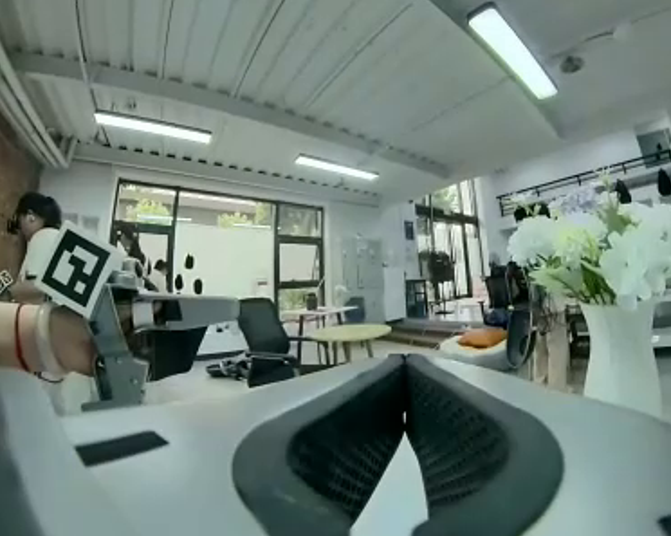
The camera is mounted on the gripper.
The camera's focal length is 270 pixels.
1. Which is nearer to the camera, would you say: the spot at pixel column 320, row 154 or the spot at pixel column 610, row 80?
spot at pixel column 610, row 80
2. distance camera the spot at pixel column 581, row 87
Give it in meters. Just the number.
1.66
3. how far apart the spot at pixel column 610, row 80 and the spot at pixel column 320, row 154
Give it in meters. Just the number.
3.73
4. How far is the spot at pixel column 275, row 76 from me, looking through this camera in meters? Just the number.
2.16
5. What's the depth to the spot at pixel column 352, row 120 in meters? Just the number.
2.84
